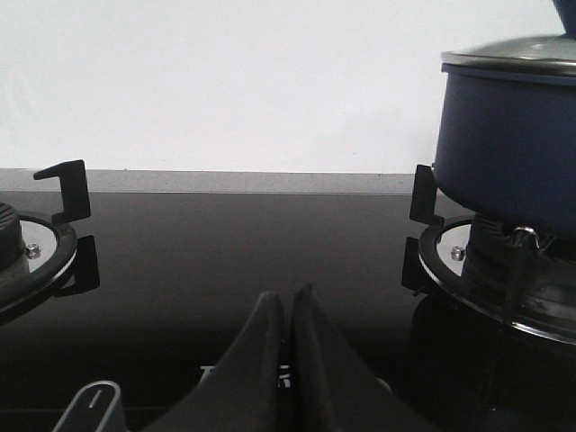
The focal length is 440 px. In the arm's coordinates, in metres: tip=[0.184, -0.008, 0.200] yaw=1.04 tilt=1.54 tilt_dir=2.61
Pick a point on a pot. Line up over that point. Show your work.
Pot: at (509, 154)
Spot straight below the gripper: below the picture
Offset right in the picture ≈ 0.127 m
Offset up in the picture ≈ 0.144 m
Picture right, in the arm's axes = (cos(yaw), sin(yaw)) = (cos(1.04), sin(1.04)) = (0.506, 0.862)
Picture up, in the arm's axes = (-sin(yaw), cos(yaw)) = (-0.862, 0.506)
Move = offset right × picture right + offset up × picture up = 0.127 × (0.506, 0.862) + 0.144 × (-0.862, 0.506) = (-0.060, 0.182) m
Goal = tip + move = (0.184, -0.008) + (-0.060, 0.182) = (0.124, 0.174) m
Distance to move = √((-0.060)² + 0.182²) = 0.192 m
Lined up before moving (within 0.02 m)? 0.192 ≥ 0.02, so no
